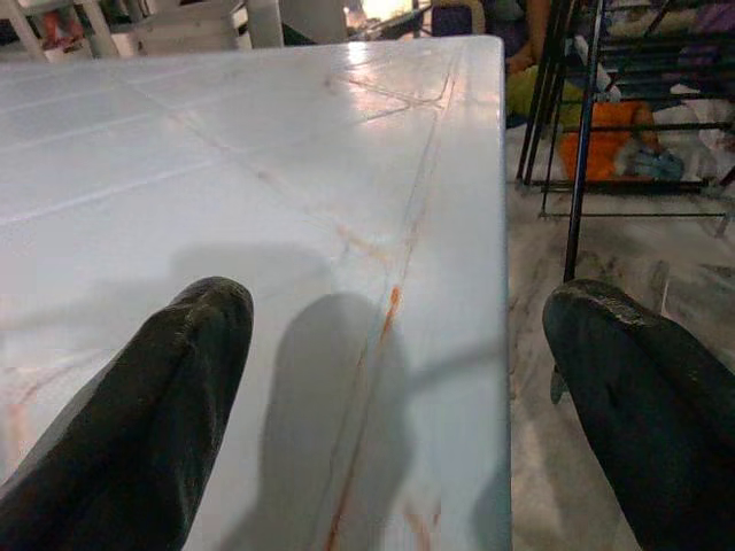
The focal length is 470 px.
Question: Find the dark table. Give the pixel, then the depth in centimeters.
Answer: No dark table in view, so I can't say.

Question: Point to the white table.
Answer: (287,173)

